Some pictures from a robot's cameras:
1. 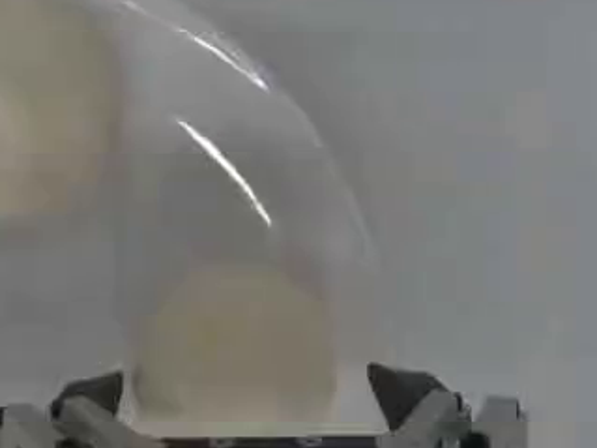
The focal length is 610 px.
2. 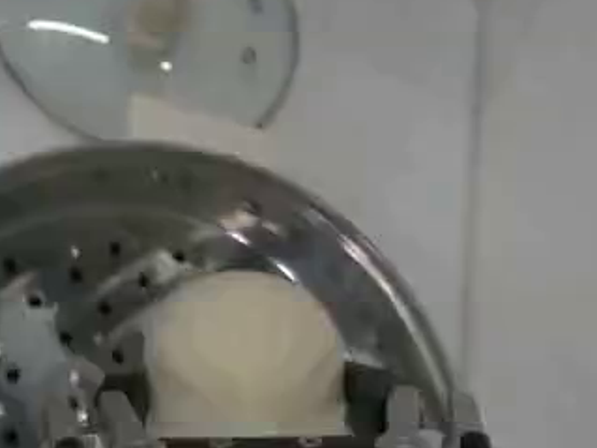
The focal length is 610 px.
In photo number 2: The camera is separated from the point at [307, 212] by 29.0 cm.
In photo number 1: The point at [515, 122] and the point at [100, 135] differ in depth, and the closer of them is the point at [100, 135].
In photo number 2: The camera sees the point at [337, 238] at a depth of 29.1 cm.
